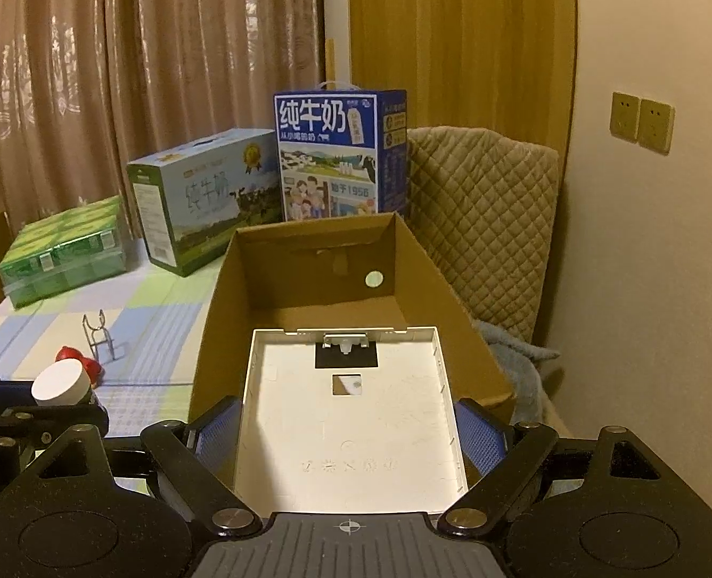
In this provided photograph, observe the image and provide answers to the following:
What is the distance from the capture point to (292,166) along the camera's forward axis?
70.4 cm

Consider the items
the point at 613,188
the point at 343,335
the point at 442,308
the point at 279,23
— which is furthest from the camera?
the point at 279,23

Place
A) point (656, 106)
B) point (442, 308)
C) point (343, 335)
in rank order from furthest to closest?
point (656, 106), point (442, 308), point (343, 335)

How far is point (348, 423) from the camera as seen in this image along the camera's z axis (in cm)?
14.0

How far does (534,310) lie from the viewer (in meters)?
0.876

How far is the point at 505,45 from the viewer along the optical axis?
0.667 m

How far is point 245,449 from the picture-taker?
5.09 inches

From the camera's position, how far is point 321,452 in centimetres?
13.1

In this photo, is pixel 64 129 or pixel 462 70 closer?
pixel 462 70

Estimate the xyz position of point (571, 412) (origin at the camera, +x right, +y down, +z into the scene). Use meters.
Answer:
(0.537, 0.300, 0.854)

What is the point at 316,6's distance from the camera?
3.951ft

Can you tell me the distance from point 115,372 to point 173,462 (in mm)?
470

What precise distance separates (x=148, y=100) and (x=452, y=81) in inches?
47.73

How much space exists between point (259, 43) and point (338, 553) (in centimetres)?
158.3

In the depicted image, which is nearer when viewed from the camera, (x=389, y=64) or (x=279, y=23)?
(x=389, y=64)

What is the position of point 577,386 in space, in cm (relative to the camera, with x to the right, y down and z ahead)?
(53.4, 22.8, 83.5)

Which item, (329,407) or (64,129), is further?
(64,129)

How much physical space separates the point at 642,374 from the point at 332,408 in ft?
2.424

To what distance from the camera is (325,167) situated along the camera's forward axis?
26.29 inches

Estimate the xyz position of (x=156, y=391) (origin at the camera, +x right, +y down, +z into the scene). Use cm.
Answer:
(-23.7, 12.0, 42.0)

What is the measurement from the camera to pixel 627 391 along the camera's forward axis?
656 millimetres

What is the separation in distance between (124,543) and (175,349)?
49.0 cm

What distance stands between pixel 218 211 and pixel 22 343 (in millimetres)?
424
